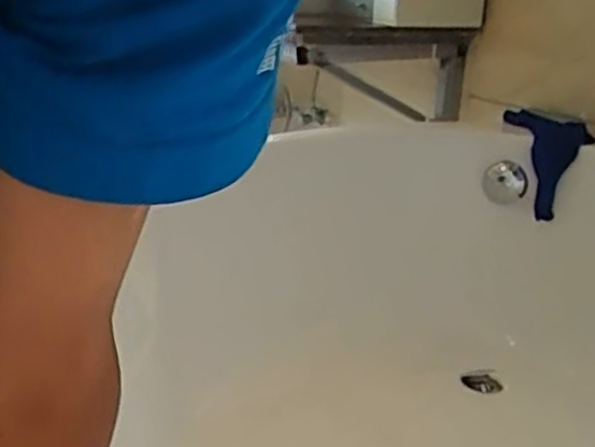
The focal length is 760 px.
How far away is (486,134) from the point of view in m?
1.283

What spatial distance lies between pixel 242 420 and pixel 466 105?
0.781 meters

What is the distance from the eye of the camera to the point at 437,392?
1.358 metres

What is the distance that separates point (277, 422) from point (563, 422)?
2.113 feet

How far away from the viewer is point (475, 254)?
1309 millimetres

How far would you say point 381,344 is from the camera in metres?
1.424

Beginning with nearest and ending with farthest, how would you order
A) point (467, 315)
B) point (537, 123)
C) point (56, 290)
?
1. point (56, 290)
2. point (537, 123)
3. point (467, 315)

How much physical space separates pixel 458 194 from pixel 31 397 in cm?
110.5

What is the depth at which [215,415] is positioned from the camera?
5.223ft

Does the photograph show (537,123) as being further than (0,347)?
Yes

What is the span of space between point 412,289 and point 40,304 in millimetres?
1160

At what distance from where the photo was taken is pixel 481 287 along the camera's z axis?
4.264 feet

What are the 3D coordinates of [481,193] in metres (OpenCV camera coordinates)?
(0.310, -0.051, 1.279)

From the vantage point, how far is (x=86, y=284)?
27.4 cm

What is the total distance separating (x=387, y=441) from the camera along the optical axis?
139.5 cm

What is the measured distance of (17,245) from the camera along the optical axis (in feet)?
0.866

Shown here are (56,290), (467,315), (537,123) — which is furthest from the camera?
(467,315)

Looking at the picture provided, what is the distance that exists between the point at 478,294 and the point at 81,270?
3.638 feet

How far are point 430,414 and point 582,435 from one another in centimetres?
28.7

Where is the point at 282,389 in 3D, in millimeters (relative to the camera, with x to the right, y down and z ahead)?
(-31, 345, 1586)

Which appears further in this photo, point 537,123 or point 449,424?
point 449,424

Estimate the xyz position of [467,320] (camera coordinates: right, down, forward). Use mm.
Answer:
(295, 168, 1320)

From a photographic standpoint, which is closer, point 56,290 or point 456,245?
point 56,290
